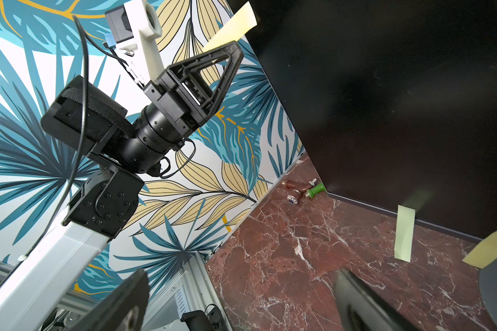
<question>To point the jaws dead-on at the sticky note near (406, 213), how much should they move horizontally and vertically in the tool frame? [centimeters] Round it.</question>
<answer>24 cm to the right, then 9 cm down</answer>
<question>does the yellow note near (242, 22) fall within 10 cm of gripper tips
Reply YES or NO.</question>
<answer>NO</answer>
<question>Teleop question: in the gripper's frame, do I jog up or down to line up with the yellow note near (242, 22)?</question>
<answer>up</answer>
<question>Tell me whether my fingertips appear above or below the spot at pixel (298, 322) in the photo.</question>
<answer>above</answer>
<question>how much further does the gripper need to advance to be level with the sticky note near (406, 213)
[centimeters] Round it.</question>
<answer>16 cm</answer>
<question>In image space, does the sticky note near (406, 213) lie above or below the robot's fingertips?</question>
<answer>above</answer>
